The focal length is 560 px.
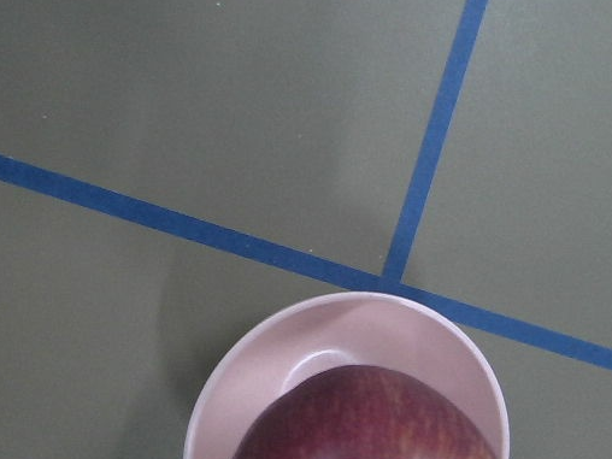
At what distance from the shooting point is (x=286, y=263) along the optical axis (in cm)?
25.3

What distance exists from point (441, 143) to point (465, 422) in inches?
5.58

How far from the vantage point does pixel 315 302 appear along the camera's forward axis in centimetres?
19.9

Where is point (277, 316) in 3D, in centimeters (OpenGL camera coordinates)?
(-1.0, -3.0, -19.5)

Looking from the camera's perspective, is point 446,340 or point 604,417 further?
point 604,417

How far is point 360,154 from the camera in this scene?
0.254 metres

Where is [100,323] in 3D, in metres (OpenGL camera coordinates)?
(-0.089, -0.041, -0.245)

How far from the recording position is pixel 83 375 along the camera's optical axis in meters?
0.245

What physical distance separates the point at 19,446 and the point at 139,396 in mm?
54

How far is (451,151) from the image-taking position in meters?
0.260

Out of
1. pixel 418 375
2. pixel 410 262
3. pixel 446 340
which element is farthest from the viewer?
pixel 410 262

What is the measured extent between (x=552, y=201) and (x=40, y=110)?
0.235 meters

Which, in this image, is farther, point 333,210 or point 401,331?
point 333,210

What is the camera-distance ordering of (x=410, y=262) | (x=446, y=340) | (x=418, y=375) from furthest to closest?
(x=410, y=262) > (x=418, y=375) > (x=446, y=340)

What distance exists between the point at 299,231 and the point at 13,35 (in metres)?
0.144

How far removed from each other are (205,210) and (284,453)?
129 millimetres

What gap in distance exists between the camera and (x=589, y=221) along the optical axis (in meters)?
0.271

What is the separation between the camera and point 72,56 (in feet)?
0.774

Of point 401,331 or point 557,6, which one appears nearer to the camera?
point 401,331

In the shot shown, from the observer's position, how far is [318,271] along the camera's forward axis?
255mm

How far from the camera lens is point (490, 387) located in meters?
0.206

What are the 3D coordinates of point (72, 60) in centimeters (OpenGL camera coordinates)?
(-9.7, 7.1, -23.6)

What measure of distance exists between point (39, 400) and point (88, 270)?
2.36 inches
